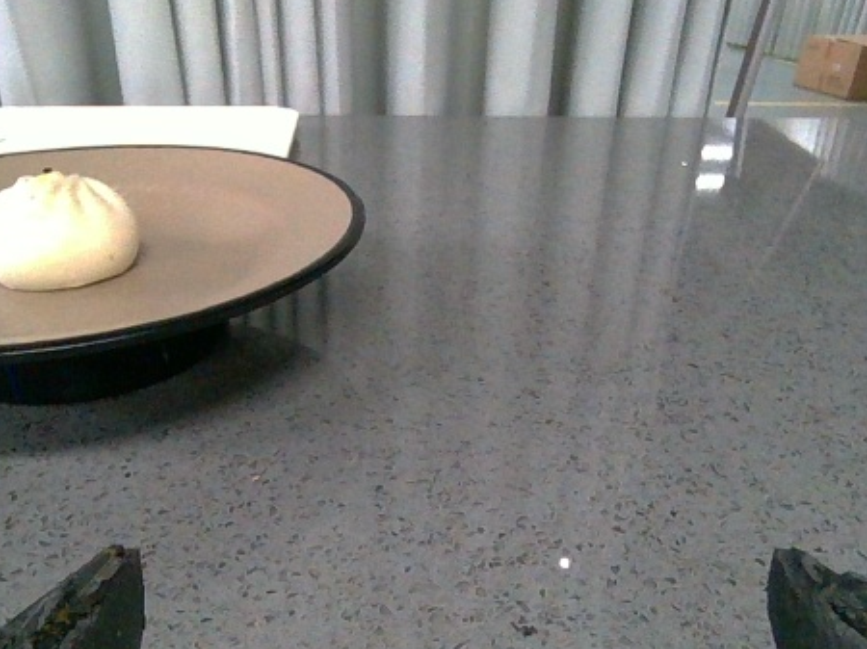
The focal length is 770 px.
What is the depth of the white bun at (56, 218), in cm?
28.8
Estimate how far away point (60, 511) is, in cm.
21.3
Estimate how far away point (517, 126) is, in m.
0.652
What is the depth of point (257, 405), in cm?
26.2
